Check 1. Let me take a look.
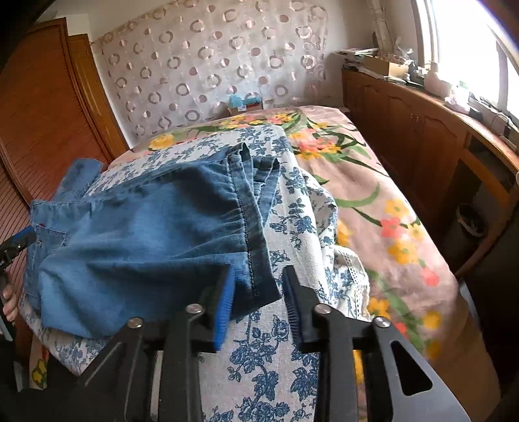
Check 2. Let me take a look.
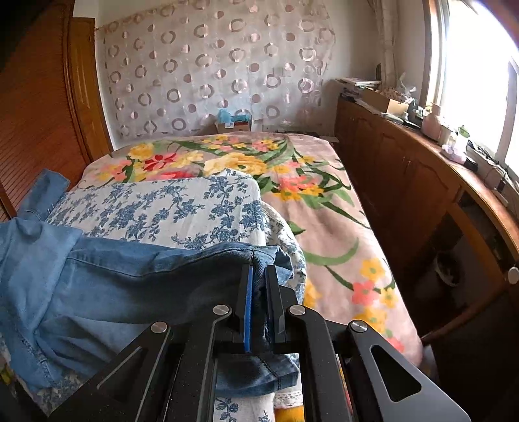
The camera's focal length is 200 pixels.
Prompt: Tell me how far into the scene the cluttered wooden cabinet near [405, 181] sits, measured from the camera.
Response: 90.2 centimeters

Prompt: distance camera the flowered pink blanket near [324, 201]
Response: 72.6 centimeters

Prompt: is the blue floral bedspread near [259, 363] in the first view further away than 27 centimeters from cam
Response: nope

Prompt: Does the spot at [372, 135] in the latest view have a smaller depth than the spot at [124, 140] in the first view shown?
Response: yep

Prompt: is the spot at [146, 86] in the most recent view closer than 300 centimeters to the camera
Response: yep

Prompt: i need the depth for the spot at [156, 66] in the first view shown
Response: 130.6 centimeters

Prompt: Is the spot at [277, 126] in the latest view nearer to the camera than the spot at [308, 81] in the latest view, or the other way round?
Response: the spot at [308, 81] in the latest view

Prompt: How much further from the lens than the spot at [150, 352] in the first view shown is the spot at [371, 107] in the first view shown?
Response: 111.0 centimeters

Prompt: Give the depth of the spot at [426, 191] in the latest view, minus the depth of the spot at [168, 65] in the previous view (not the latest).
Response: -57.0 centimeters

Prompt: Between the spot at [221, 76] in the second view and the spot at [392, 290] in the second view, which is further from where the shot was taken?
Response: the spot at [221, 76] in the second view

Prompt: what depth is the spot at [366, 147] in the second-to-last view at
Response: 73.5 centimeters

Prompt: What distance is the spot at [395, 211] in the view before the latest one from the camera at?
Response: 48.0 centimeters

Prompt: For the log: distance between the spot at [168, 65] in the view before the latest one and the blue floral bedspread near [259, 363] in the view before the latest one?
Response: 210.9 centimeters

